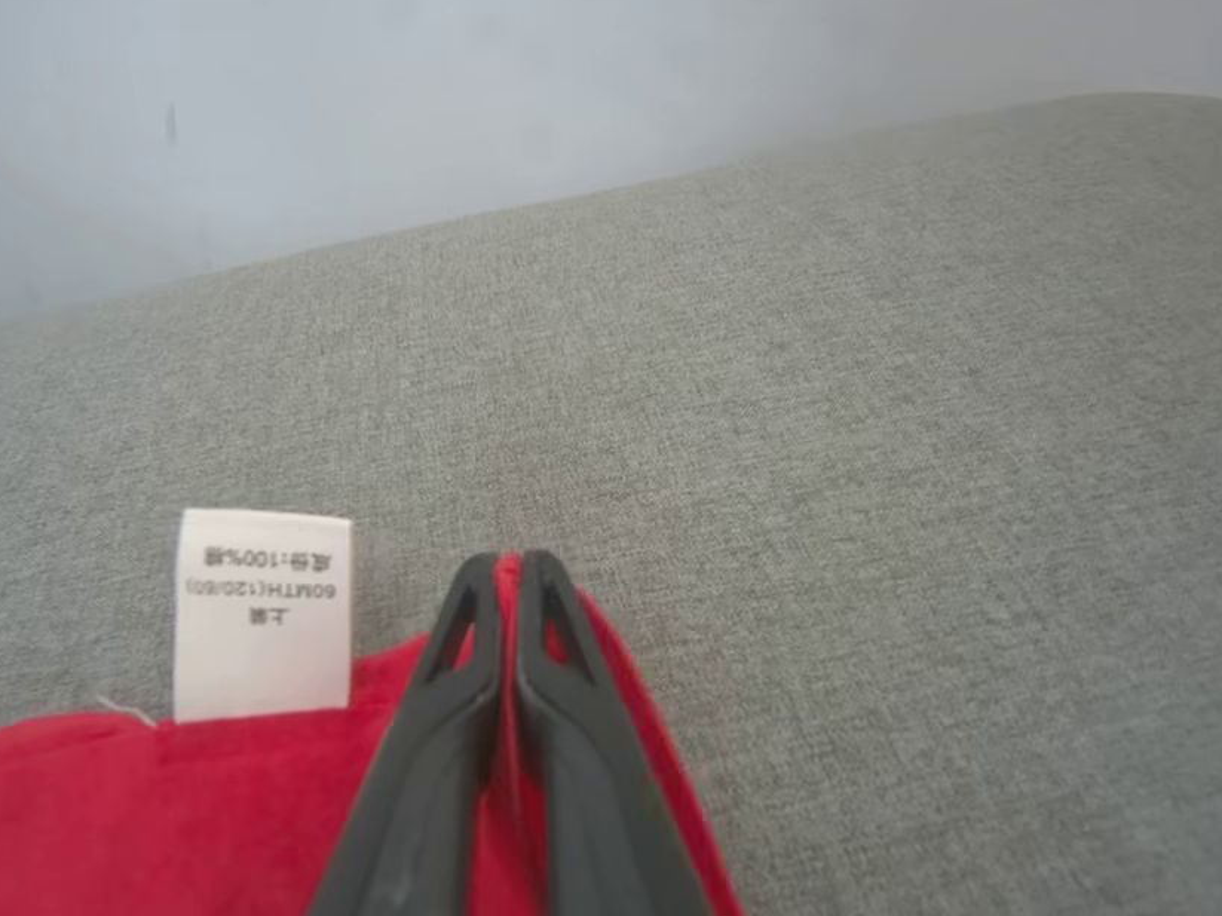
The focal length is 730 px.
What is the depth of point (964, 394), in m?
0.154
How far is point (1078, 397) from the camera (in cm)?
15.2
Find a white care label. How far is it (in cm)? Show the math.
Position in the image: (262, 616)
Edge pixels: (262, 512), (262, 713)
Span in pixels = 713 - 512 = 201 px
True span ≈ 2.9 cm
Depth = focal length × true span / span in pixels = 730 × 2.9 / 201 = 10.5 cm
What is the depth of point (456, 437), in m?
0.155
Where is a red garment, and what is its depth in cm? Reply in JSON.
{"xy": [51, 881], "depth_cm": 10.3}
